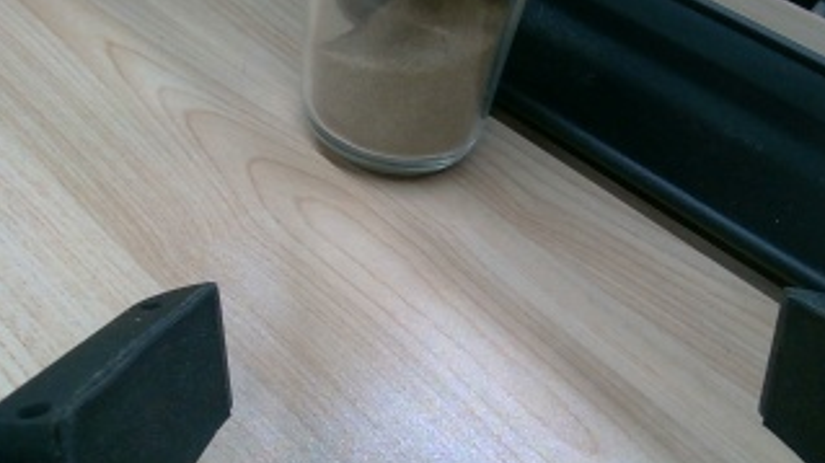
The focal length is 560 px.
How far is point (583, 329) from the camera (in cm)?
15.5
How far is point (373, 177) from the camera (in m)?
0.18
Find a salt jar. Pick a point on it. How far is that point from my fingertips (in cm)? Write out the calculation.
Where the fingertips would meet: pixel (488, 296), depth ≈ 11.2 cm
Salt jar: pixel (412, 11), depth ≈ 13.8 cm
Ahead = object depth − fingertip depth = 13.8 − 11.2 = 2.6 cm
Right of the fingertips ≈ -1.7 cm
Down from the fingertips ≈ -6.9 cm
Straight-line distance = √(ahead² + right² + down²) = √(2.6² + (-1.7)² + (-6.9)²) = 7.6 cm
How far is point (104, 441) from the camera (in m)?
0.06
